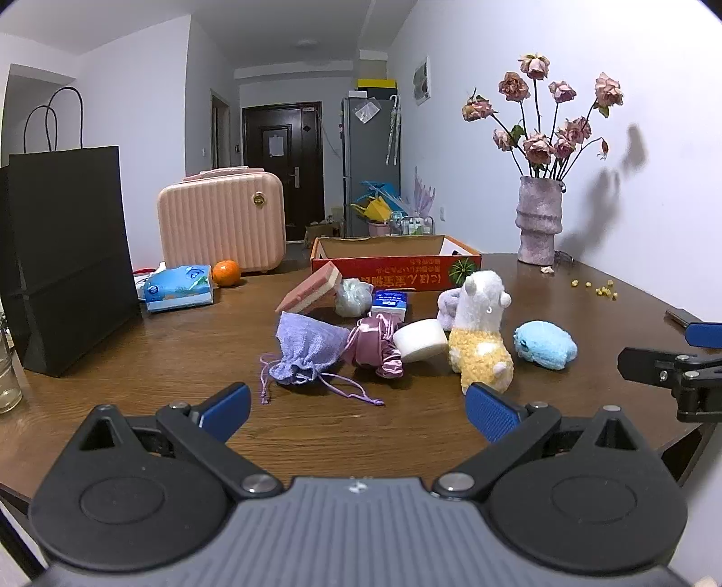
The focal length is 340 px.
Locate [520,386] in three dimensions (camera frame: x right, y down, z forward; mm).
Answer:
(183, 95, 343)

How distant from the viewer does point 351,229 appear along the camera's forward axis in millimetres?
3406

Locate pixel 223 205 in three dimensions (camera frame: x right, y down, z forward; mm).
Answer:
(-309, -220, 702)

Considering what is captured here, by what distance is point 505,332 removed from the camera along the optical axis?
474 millimetres

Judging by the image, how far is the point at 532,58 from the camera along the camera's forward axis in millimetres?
559

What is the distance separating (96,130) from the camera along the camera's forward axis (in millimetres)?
2162

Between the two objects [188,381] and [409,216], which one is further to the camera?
[409,216]

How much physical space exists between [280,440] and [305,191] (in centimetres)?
496.1

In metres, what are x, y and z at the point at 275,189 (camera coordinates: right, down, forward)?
(-0.188, -0.253, 0.718)

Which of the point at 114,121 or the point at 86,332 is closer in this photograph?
the point at 86,332

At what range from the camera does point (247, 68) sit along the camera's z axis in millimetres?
3766

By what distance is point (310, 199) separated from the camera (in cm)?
490.1

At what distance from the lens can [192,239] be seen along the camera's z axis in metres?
0.715

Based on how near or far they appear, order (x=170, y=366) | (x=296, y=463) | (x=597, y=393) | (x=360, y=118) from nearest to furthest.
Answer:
(x=296, y=463) < (x=597, y=393) < (x=170, y=366) < (x=360, y=118)

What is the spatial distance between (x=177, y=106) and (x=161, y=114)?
0.544 feet

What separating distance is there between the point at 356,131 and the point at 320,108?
1913mm

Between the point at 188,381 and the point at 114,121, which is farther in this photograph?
the point at 114,121

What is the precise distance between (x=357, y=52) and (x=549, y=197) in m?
3.900

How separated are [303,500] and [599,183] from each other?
1081 mm

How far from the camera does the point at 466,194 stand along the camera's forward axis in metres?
1.767

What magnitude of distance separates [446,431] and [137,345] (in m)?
0.460

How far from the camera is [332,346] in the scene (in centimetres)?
39.7

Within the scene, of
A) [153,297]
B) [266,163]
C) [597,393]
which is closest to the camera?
[597,393]
